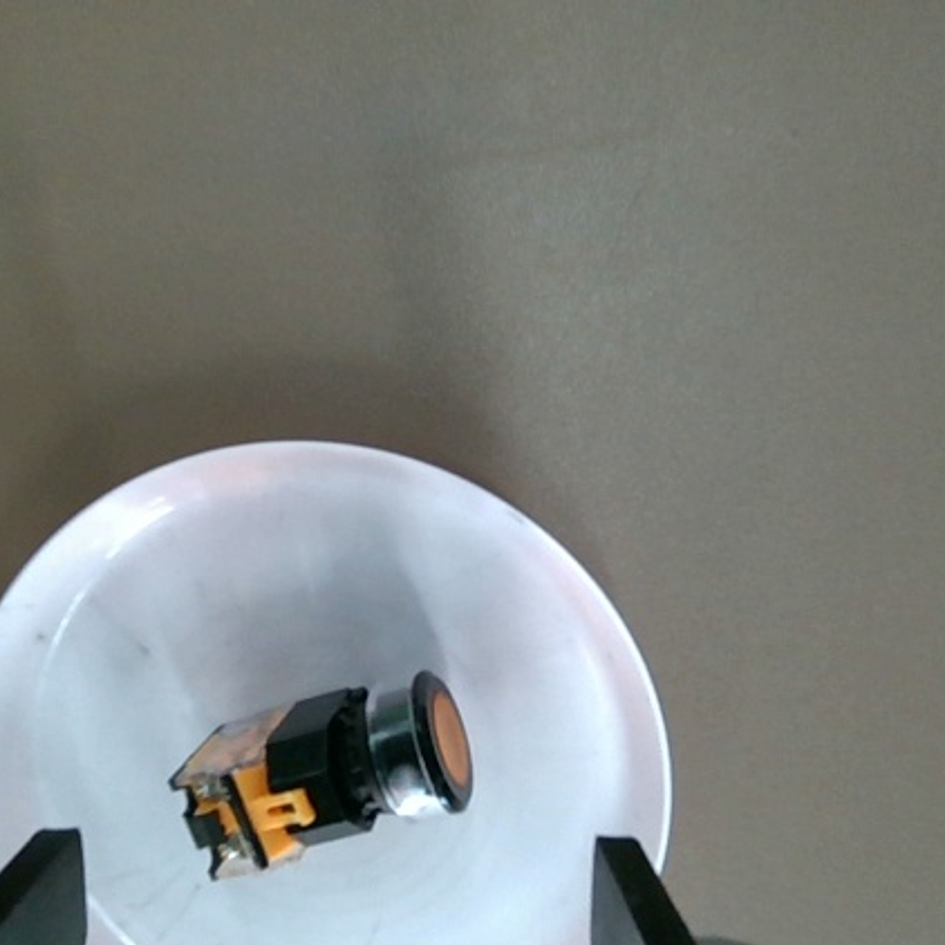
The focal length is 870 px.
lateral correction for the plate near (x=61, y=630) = Left.
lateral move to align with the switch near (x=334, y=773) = 0.2 inches to the left.
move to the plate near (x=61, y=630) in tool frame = 3.2 inches to the left, then 1.1 inches up, then 2.9 inches forward.
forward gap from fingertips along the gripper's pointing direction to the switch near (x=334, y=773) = 1.4 inches.
